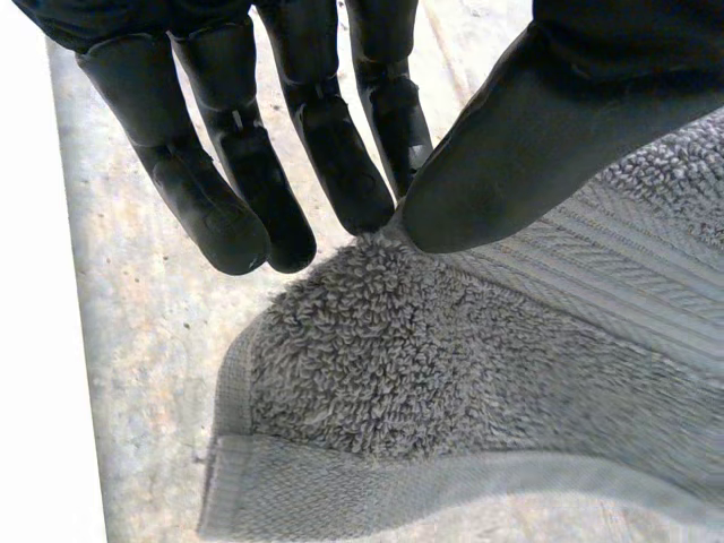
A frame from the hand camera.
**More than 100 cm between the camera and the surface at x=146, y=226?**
no

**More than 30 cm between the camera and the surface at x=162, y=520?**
yes

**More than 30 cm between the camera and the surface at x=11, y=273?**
yes

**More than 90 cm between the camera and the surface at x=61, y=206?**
no

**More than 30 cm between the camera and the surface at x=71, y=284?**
yes

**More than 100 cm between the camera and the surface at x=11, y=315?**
no

